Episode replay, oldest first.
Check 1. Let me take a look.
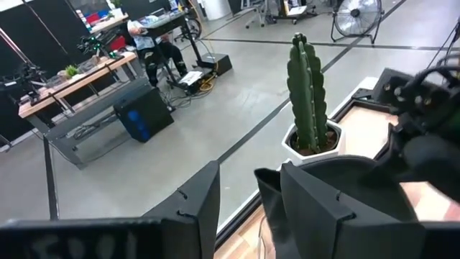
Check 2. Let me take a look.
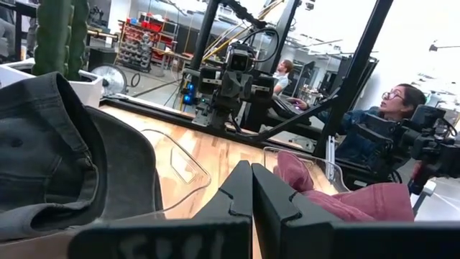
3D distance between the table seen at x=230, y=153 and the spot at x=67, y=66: 1.1 feet
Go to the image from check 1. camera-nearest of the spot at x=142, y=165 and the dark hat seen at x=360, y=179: the dark hat seen at x=360, y=179
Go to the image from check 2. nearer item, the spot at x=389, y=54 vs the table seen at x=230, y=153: the table seen at x=230, y=153
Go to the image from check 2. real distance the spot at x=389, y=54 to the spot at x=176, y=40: 10.3 feet
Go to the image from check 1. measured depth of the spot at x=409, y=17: 9.6 feet
